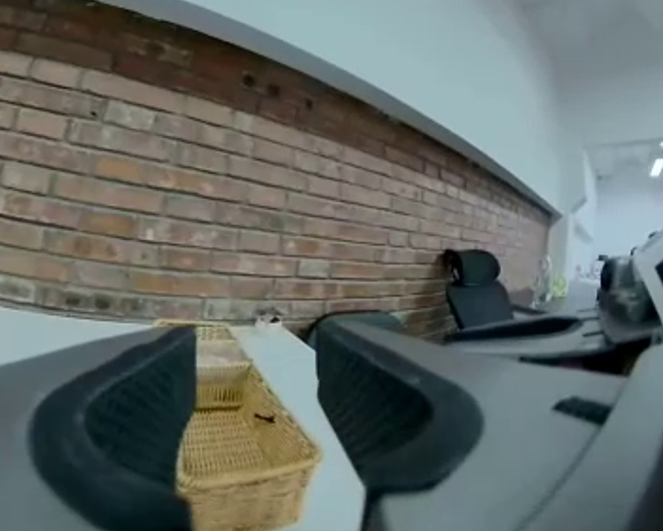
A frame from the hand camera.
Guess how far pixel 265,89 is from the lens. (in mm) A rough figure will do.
About 608 mm.
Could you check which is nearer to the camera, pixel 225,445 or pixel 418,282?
Pixel 225,445.
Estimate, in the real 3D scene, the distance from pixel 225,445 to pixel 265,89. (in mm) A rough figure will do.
About 719 mm.
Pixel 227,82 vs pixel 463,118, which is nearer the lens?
Pixel 227,82.
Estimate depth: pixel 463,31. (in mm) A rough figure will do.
About 1008 mm.
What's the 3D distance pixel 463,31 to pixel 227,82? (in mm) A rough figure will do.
About 1154 mm.
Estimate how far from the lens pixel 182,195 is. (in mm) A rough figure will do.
About 538 mm.
